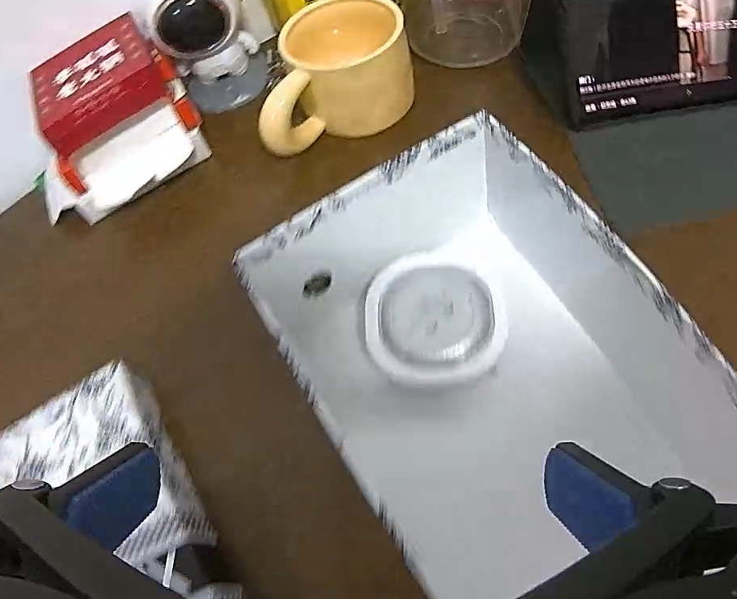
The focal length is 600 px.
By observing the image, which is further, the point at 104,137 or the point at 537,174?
the point at 104,137

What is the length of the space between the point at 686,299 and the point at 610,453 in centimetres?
11.8

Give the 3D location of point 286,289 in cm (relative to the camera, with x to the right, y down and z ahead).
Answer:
(-4.6, -0.6, 33.3)

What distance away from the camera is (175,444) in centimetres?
36.8

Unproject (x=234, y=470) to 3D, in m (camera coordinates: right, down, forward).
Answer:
(-0.083, 0.106, 0.354)

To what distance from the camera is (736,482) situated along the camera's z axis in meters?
0.260

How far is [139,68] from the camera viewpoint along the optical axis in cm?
39.9

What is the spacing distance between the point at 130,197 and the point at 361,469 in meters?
0.270

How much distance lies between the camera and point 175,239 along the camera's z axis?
1.458ft

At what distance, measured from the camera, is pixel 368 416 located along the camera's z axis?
34.8 centimetres

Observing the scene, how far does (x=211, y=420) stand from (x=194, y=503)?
0.190 feet

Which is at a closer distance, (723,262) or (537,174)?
(537,174)

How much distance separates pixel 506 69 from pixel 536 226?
20.1 centimetres

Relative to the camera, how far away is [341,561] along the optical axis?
31.8cm

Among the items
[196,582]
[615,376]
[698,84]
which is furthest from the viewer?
[698,84]

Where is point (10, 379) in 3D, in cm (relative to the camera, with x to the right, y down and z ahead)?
(-28.6, 6.4, 41.4)

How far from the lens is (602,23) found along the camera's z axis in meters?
0.371

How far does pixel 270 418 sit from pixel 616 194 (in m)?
0.282

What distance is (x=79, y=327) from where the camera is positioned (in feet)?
1.391

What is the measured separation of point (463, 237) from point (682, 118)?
217mm

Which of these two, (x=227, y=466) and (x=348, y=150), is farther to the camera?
(x=348, y=150)

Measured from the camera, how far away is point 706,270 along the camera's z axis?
35.9 centimetres

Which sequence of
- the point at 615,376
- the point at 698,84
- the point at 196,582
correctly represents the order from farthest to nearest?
the point at 698,84, the point at 615,376, the point at 196,582
